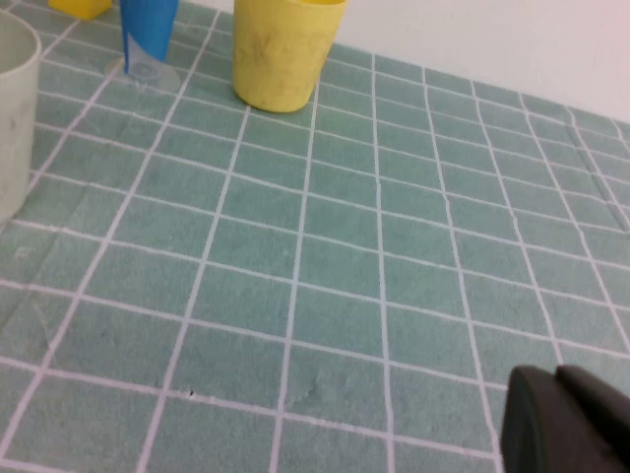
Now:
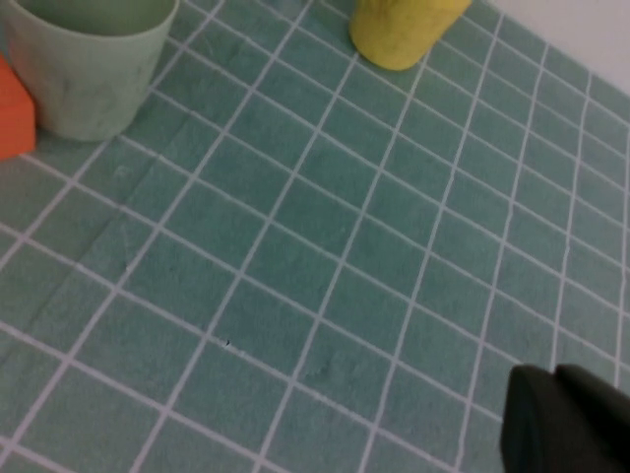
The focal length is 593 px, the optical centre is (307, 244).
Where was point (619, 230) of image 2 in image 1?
[555, 193]
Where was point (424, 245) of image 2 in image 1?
[375, 248]
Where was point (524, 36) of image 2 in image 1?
[398, 66]
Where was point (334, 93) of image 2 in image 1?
[236, 140]
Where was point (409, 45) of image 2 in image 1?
[294, 81]
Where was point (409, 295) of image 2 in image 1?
[377, 296]
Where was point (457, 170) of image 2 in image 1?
[381, 179]
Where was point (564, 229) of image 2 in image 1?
[504, 204]
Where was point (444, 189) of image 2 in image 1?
[375, 196]
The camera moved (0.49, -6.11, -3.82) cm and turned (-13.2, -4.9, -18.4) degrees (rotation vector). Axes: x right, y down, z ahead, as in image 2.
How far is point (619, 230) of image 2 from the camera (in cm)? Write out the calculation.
Same point in image 1: (555, 193)
Lens distortion: small
With the camera's turn undone = (555, 193) rotated by (13.2, 4.9, 18.4) degrees = (652, 145)
Disparity in y = 145 - 230 = -85 px
Pixels from centre = 145 - 244 = -99 px
Depth = (focal length · move down - pixels from centre · move ahead) / disparity = (593 · (-6.11) - (-99) · (-3.82)) / (-85) = (-3623.23 - 378.18) / (-85) = -4001.41 / (-85) = 47.1 cm
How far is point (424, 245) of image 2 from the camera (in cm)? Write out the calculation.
Same point in image 1: (375, 248)
Lens distortion: small
With the camera's turn undone = (375, 248) rotated by (13.2, 4.9, 18.4) degrees = (446, 141)
Disparity in y = 141 - 245 = -104 px
Pixels from centre = 141 - 244 = -103 px
Depth = (focal length · move down - pixels from centre · move ahead) / disparity = (593 · (-6.11) - (-103) · (-3.82)) / (-104) = (-3623.23 - 393.46) / (-104) = -4016.69 / (-104) = 38.6 cm
